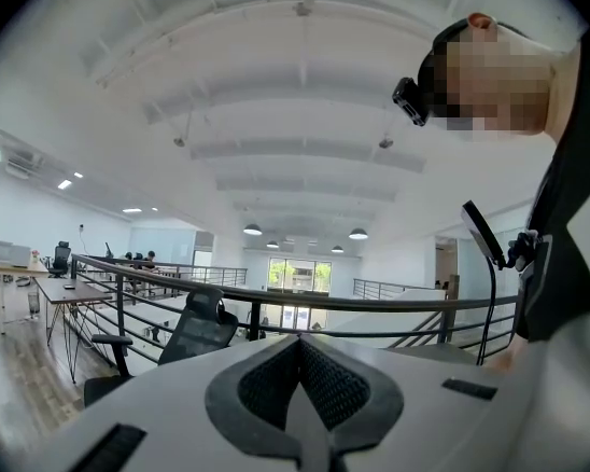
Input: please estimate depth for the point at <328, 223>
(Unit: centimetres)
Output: 693.4 cm from the camera.
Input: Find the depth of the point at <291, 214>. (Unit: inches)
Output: Maybe 262.2 in.
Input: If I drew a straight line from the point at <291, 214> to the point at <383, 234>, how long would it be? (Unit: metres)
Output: approx 3.584 m
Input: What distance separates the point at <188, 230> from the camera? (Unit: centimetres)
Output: It's roughly 516.6 cm from the lens.
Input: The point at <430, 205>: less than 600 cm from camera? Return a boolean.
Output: true
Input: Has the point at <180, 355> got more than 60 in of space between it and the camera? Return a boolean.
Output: false
